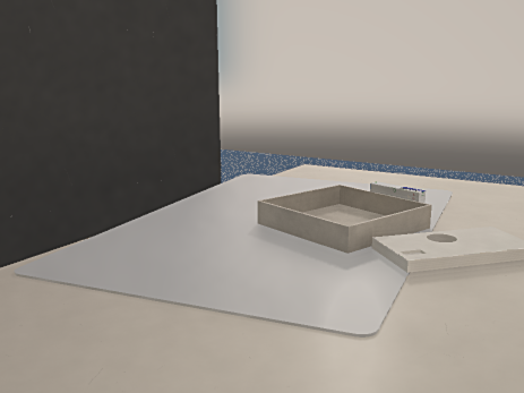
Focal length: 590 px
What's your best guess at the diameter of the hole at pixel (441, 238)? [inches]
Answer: 1.4 inches
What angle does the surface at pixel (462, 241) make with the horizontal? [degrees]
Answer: 1 degree
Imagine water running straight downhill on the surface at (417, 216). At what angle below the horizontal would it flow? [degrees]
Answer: 90 degrees
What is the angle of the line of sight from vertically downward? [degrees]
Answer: 77 degrees
